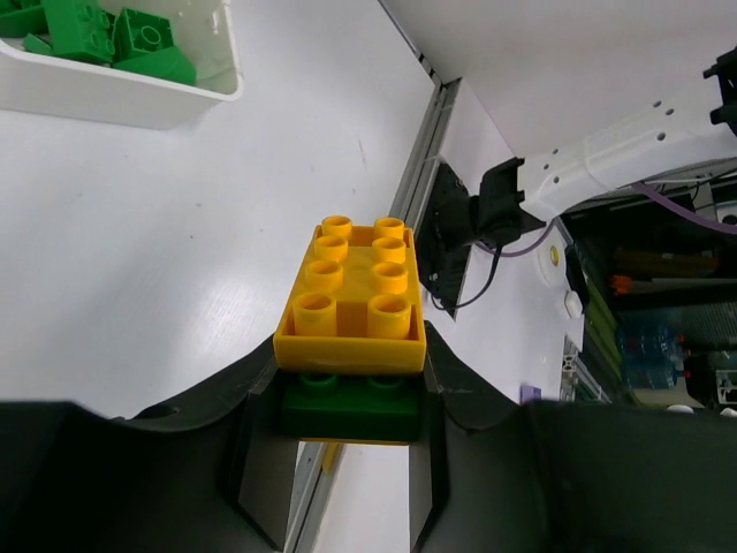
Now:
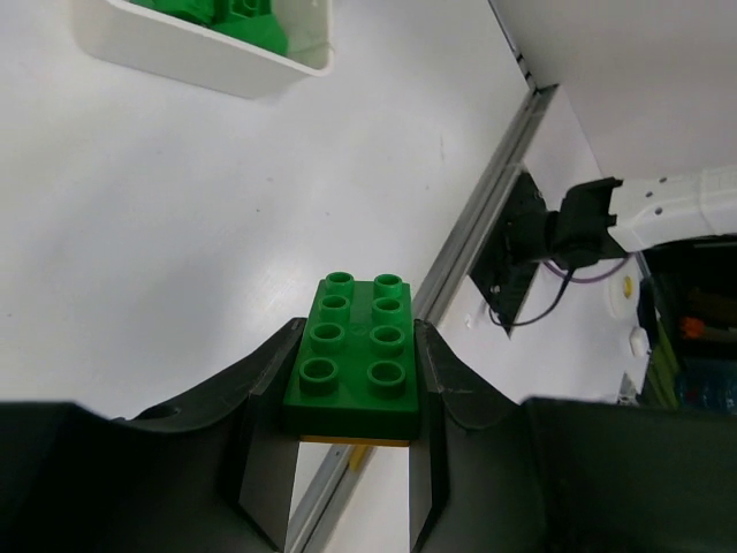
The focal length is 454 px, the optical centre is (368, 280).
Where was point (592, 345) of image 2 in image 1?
[531, 314]
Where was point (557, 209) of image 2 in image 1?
[477, 193]
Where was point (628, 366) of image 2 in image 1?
[567, 328]
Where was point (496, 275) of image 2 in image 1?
[433, 264]
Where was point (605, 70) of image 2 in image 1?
[499, 61]
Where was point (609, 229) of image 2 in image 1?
[521, 205]
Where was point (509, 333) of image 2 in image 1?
[454, 315]
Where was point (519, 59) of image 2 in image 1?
[421, 59]
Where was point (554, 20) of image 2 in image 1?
[446, 19]
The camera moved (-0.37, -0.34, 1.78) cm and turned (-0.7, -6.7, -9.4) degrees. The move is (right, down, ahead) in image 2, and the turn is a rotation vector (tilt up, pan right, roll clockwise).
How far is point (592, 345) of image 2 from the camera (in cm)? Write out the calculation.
Match in image 1: (531, 314)
Lens distortion: small
Without the rotation = (531, 314) rotated by (0.7, 6.7, 9.4) degrees = (586, 342)
Shift in x = 586 - 592 = -6 px, too small to triangulate
Depth by eye ≈ 77.1 cm
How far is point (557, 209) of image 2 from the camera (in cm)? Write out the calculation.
Match in image 1: (477, 193)
Lens distortion: small
Without the rotation = (477, 193) rotated by (0.7, 6.7, 9.4) degrees = (549, 208)
Shift in x = 549 - 557 = -8 px, too small to triangulate
Depth by eye ≈ 68.1 cm
